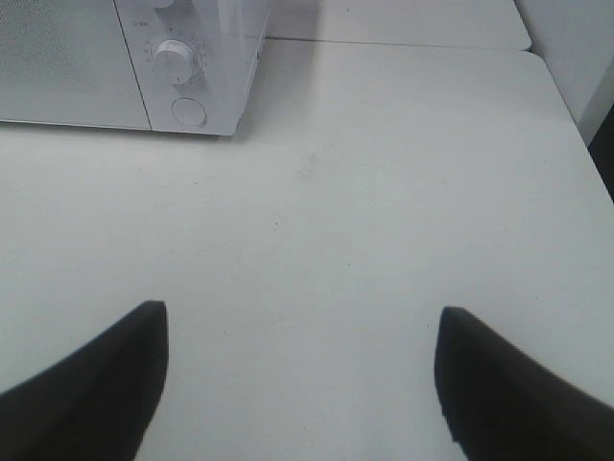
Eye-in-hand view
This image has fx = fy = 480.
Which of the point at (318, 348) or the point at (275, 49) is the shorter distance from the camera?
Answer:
the point at (318, 348)
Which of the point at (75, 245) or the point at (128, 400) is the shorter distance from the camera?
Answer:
the point at (128, 400)
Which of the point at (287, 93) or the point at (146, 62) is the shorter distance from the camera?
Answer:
the point at (146, 62)
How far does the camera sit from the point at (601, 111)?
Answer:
549mm
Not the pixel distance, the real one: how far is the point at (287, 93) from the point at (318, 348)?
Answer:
342mm
